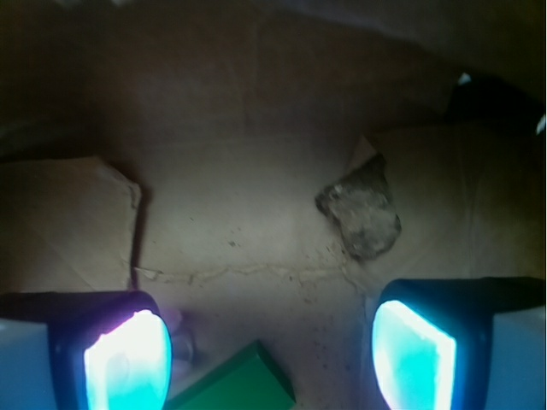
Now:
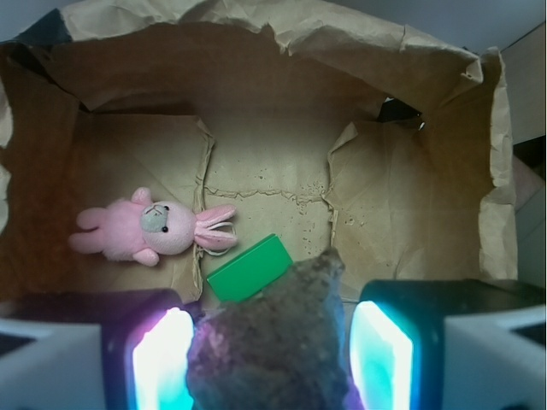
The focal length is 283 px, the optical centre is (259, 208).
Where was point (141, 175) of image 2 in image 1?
[44, 256]
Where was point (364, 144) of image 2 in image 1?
[416, 169]
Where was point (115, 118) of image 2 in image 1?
[2, 169]
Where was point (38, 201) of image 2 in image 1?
out of view
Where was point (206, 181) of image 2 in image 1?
[139, 260]
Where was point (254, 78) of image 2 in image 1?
[192, 71]
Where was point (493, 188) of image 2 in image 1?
out of view
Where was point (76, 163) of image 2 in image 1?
out of view
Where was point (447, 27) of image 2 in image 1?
out of view
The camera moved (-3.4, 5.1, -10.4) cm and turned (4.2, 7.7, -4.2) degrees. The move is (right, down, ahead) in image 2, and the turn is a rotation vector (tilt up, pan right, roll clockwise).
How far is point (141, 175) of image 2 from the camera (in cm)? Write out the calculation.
Same point in image 1: (44, 256)
Lens distortion: too large to triangulate
Depth ~ 22.1 cm
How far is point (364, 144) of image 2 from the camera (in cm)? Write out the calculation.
Same point in image 1: (416, 169)
Lens distortion: small
Corrected for the turn = (416, 169) rotated by (-4.2, -7.7, 4.2) degrees = (370, 201)
Parallax in y = 201 - 144 = 57 px
Pixels from centre = 201 - 208 = -7 px
Depth = (focal length * move down - pixels from centre * move ahead) / parallax = (283 * 5.1 - (-7) * (-10.4)) / 57 = (1443.3 - 72.8) / 57 = 1370.5 / 57 = 24.0 cm
